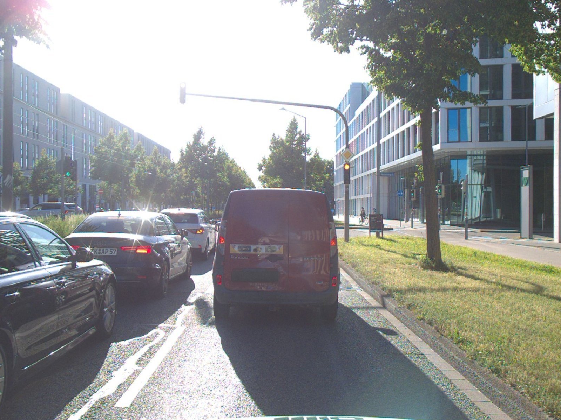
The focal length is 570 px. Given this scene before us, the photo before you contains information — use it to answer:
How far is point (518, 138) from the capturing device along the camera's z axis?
4826 cm

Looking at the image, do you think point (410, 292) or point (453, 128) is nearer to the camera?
point (410, 292)

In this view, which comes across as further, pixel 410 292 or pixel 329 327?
pixel 410 292

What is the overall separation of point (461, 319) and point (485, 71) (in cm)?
852

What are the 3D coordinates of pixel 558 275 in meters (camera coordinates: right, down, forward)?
(6.55, 1.48, 13.28)

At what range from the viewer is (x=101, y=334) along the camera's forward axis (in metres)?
6.43

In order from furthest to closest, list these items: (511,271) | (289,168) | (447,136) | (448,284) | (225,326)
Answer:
(289,168) > (447,136) > (511,271) > (448,284) > (225,326)

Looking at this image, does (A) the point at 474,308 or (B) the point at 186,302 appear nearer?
(A) the point at 474,308

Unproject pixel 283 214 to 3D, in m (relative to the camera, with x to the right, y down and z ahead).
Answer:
(0.04, 0.05, 7.49)

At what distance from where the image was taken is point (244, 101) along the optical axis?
23.5 m

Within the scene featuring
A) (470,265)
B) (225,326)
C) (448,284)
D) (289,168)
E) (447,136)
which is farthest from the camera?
(289,168)

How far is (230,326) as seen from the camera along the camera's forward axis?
758 cm

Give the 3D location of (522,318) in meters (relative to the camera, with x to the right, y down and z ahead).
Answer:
(3.17, 1.36, 7.37)

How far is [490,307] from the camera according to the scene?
815 cm

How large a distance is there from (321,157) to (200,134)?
15.1 metres

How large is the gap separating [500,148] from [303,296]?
45535mm

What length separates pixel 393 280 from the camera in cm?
1079

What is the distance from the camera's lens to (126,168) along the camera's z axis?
6890cm

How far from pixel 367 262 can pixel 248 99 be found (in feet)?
36.8

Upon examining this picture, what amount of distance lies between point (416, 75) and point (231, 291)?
26.3 ft

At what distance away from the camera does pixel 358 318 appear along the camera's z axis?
8.11 m

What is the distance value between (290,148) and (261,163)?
14.4 feet

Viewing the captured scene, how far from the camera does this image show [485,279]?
11.3 meters
